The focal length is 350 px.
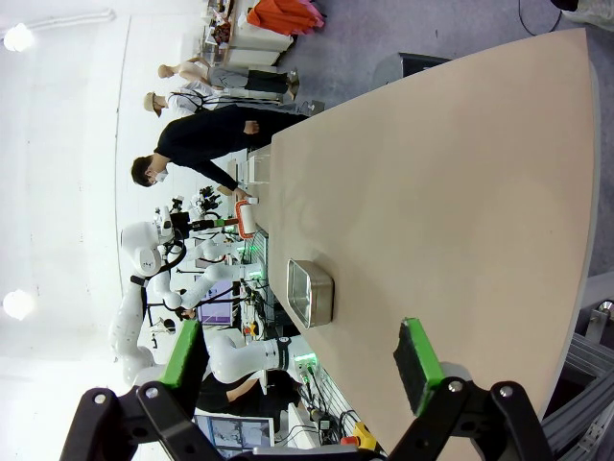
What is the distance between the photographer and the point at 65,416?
128.98 inches

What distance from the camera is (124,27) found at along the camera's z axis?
12.987ft

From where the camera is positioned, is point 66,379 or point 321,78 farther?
point 66,379

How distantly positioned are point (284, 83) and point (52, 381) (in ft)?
17.299

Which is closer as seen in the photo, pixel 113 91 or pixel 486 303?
pixel 486 303

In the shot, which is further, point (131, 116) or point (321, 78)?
point (131, 116)

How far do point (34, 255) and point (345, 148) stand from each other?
17.458 ft

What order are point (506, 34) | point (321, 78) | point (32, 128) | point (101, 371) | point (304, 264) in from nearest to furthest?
1. point (304, 264)
2. point (506, 34)
3. point (321, 78)
4. point (32, 128)
5. point (101, 371)

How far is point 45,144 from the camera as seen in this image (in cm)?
381.6

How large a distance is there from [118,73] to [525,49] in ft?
17.322

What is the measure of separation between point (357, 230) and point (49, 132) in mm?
5159

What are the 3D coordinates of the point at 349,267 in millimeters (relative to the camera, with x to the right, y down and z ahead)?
(78, 60, 660)

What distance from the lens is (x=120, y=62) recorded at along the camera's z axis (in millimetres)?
4057

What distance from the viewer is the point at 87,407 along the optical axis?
0.077 m

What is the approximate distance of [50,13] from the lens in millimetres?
3339

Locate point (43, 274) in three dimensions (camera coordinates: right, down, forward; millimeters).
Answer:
(-3945, 567, 4078)

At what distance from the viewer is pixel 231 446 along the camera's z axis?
52.93 inches

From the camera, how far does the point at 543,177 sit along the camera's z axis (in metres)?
0.259

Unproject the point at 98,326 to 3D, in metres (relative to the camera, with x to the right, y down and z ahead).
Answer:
(-3.221, 1.375, 4.514)

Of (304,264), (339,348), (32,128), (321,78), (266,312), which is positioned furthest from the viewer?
(32,128)

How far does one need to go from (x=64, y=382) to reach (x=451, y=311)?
5.457m

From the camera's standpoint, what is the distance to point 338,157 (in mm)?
696

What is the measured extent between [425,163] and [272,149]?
3.019 feet
